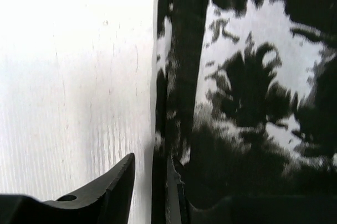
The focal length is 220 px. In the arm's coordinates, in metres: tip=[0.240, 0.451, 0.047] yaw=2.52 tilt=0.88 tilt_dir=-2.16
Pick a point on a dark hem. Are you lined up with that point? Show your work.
Dark hem: pixel (160, 110)
Where the gripper would land if lowered straight down: (152, 157)
Offset right in the picture ≈ 0.006 m
Offset up in the picture ≈ 0.036 m
Picture right, in the arm's axes = (cos(yaw), sin(yaw)) = (cos(2.52), sin(2.52)) = (-0.813, 0.582)
Picture up, in the arm's axes = (-sin(yaw), cos(yaw)) = (-0.582, -0.813)
Move = offset right * picture right + offset up * picture up = 0.006 * (-0.813, 0.582) + 0.036 * (-0.582, -0.813) = (-0.026, -0.026) m
New position = tip + move = (0.240, 0.451) + (-0.026, -0.026) = (0.214, 0.425) m
Distance to move = sqrt((-0.026)^2 + (-0.026)^2) = 0.037 m
Lined up (within 0.02 m)? 0.037 >= 0.02, so no
